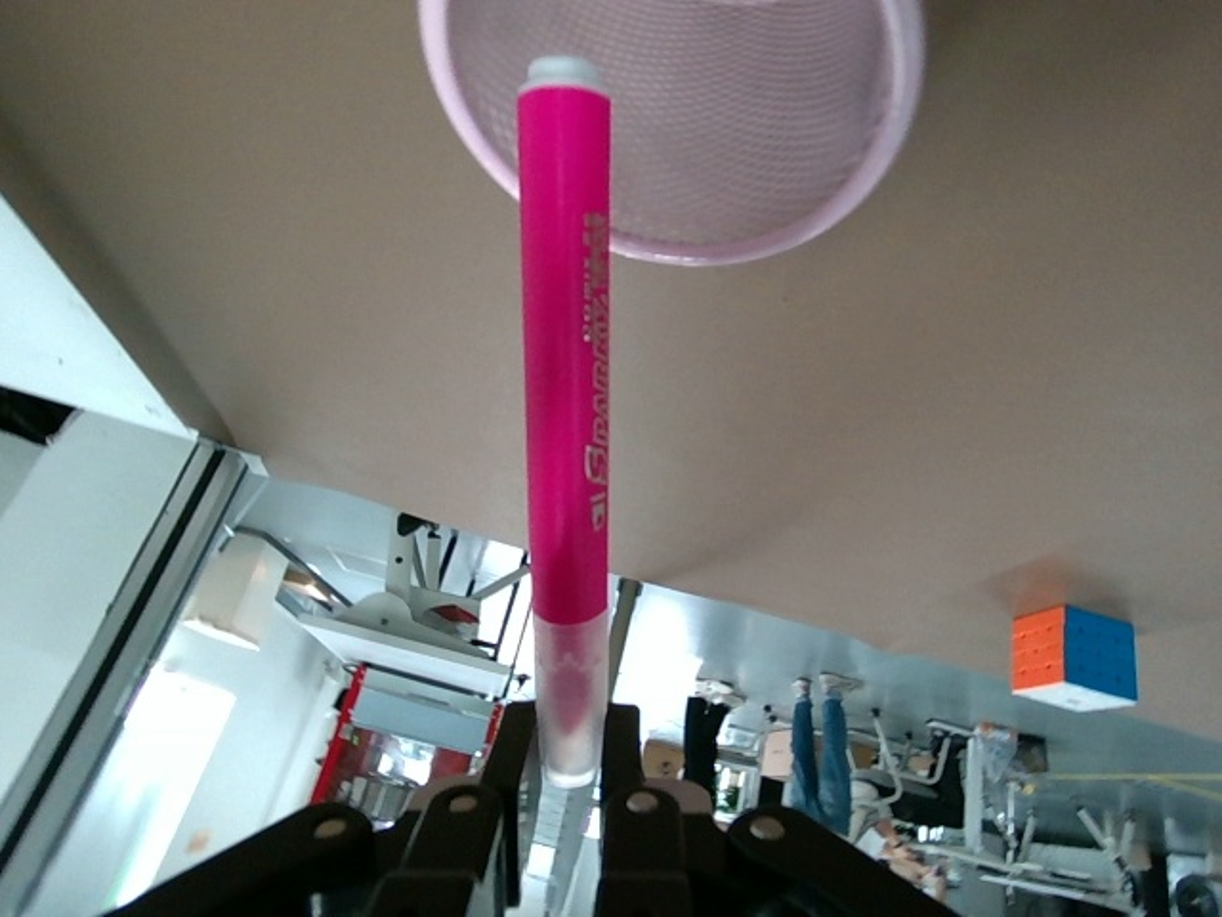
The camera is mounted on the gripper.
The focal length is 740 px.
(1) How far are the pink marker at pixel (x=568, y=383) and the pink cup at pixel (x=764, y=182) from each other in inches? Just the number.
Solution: 3.7
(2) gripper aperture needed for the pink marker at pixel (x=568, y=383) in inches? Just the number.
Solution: 0.5
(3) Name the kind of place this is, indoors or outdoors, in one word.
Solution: Indoors
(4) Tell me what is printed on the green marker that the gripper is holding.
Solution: The marker is pink, not green.
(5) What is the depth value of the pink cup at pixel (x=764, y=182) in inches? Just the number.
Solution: 7.0
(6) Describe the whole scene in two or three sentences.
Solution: A black gripper holds a bright pink marker with a translucent cap, near a pale pink mesh container on a plain brownish surface. A puzzle cube with orange, blue and white faces sits near the edge of that surface. The view is upside down, and the background shows a bright room with people's legs and various equipment.
